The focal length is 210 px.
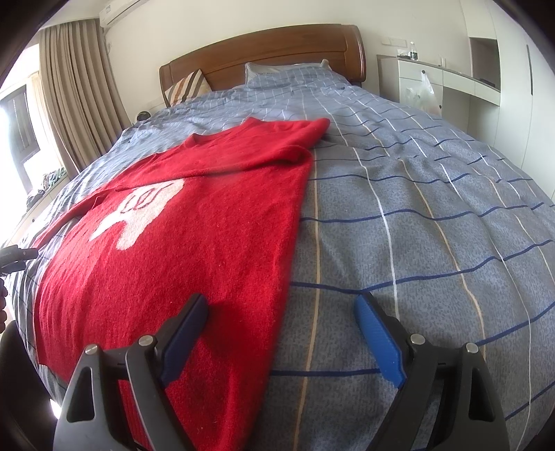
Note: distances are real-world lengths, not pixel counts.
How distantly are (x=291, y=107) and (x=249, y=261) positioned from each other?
521mm

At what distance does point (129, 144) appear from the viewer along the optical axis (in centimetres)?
78.3

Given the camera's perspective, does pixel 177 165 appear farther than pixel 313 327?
Yes

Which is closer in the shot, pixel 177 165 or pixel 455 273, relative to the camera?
pixel 455 273

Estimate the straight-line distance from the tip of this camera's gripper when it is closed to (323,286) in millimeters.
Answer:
35

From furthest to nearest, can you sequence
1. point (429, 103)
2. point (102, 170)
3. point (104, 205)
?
point (429, 103), point (102, 170), point (104, 205)

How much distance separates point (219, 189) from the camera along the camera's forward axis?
0.183 metres

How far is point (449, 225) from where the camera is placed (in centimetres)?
12.2

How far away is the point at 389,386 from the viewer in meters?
0.063

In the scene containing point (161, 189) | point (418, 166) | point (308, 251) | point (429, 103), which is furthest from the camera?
point (429, 103)

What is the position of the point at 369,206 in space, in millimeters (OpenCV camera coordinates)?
(65, -23, 143)

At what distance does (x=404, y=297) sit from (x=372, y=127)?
288mm

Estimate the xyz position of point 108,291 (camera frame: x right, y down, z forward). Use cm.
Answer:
(-12.7, 3.9, 11.7)

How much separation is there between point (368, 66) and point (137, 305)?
2092 millimetres

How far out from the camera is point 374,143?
0.795 feet

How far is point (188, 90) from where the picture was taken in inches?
53.13

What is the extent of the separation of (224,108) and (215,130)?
0.575 metres

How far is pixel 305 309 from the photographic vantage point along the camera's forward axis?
9.8 centimetres

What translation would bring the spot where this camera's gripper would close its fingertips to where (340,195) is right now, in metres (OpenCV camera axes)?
(0.045, -0.069, 0.027)

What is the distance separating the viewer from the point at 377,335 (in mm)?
73

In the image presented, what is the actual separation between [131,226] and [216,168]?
0.106 metres

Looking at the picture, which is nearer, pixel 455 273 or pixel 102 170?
pixel 455 273

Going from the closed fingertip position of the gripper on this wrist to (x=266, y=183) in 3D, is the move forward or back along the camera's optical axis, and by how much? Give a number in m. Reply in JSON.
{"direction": "forward", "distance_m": 0.045}

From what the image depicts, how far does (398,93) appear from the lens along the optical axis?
1.104 meters

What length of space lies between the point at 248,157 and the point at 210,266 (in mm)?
144

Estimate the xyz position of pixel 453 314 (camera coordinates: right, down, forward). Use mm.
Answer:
(84, 37, 73)

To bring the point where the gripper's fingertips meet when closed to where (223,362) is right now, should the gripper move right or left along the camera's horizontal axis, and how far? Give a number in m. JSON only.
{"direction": "left", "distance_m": 0.027}
